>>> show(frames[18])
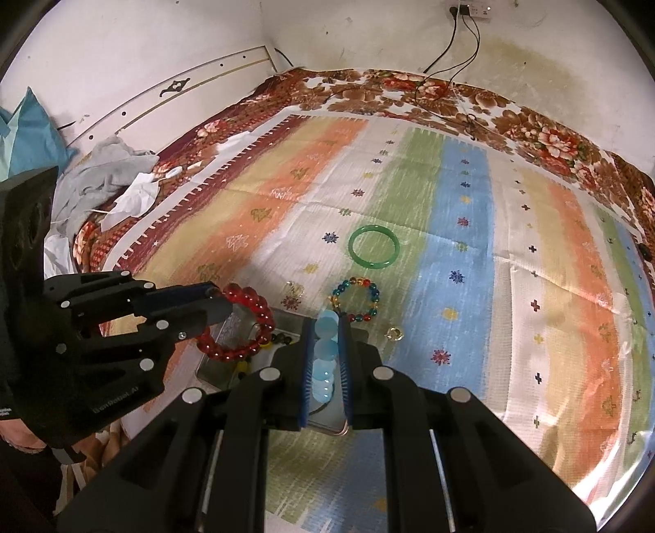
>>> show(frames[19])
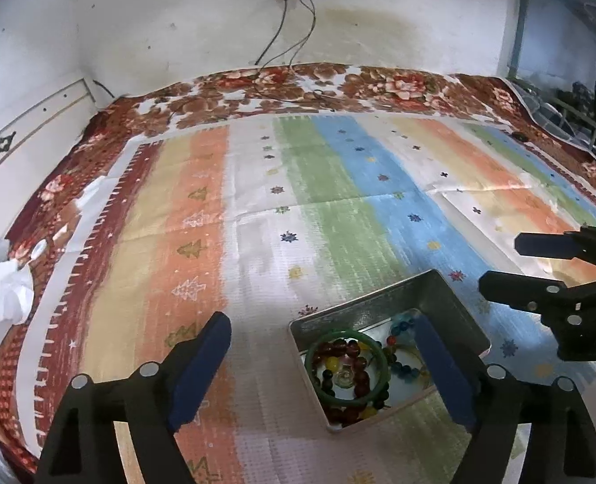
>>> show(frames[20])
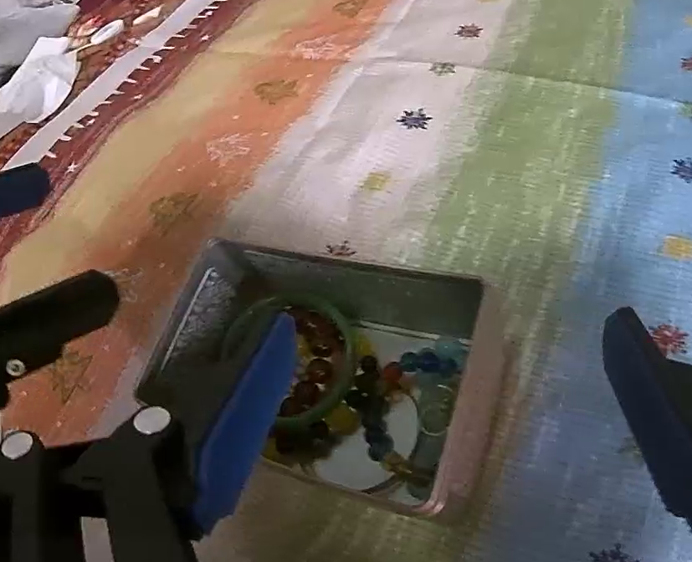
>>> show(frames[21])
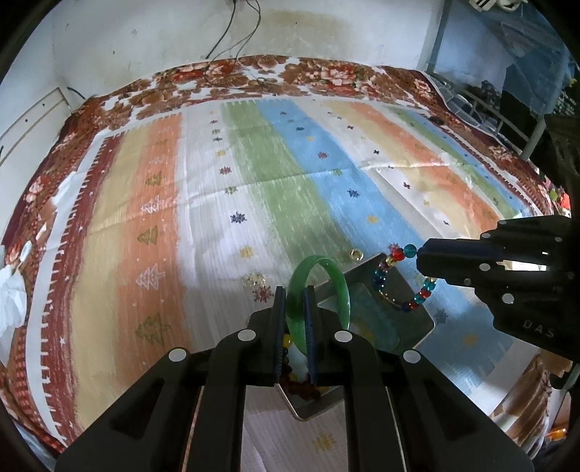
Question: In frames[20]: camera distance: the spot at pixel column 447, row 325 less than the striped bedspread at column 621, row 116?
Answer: yes

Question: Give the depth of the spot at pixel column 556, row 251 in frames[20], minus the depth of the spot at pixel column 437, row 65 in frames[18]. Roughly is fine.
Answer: -46cm

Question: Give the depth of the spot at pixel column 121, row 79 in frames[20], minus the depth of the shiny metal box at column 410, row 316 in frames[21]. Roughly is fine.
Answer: 32cm

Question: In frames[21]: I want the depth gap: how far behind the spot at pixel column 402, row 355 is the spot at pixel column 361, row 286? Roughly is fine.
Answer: 17cm

